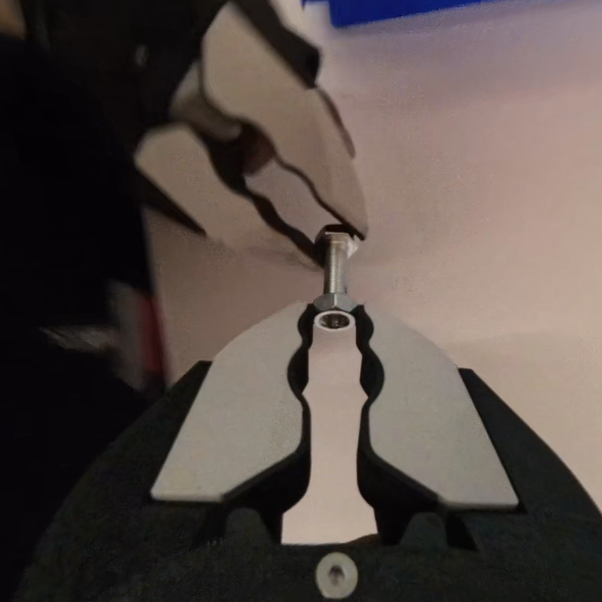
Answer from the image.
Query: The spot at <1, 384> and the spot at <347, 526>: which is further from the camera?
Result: the spot at <347, 526>
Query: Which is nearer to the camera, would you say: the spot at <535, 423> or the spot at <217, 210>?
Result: the spot at <217, 210>
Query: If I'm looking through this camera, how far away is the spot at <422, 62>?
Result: about 0.259 meters
